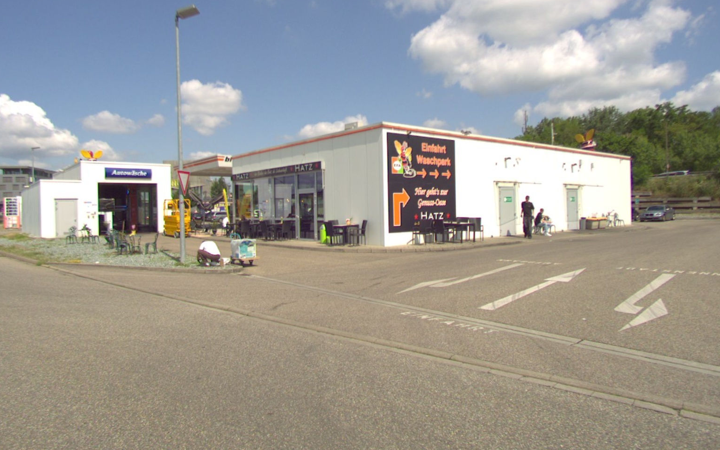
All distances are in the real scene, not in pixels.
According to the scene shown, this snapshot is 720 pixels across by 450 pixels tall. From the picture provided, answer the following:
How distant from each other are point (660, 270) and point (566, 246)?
7.07 metres

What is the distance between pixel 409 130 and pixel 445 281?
29.4 feet

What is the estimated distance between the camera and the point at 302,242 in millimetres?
19802

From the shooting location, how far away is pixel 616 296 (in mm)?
8038

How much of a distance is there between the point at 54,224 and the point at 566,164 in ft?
95.0

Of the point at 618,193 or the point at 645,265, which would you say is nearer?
the point at 645,265

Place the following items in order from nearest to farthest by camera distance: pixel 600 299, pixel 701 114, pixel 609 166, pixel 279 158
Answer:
pixel 600 299
pixel 279 158
pixel 609 166
pixel 701 114

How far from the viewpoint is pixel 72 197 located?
26.4m

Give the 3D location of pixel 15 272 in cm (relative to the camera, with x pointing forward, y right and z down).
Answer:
(1245, -963, 131)

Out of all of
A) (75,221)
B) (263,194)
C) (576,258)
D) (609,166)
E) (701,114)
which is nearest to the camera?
(576,258)

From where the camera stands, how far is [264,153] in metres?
23.0

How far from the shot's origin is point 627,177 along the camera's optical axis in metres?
31.7

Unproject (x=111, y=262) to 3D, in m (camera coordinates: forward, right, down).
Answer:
(14.23, -7.83, 1.17)

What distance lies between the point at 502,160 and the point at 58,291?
1846 cm

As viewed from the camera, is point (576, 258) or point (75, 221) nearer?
point (576, 258)

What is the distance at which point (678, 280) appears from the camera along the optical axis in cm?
916

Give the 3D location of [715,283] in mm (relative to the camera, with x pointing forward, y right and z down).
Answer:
(8690, 6219, 991)

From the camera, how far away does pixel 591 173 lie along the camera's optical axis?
28.1 metres

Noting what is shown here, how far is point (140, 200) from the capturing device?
35996 millimetres

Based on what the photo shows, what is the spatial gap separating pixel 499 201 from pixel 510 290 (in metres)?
13.6

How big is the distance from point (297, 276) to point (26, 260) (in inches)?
440

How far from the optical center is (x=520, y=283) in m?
9.32

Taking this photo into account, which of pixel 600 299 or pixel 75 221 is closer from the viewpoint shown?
pixel 600 299
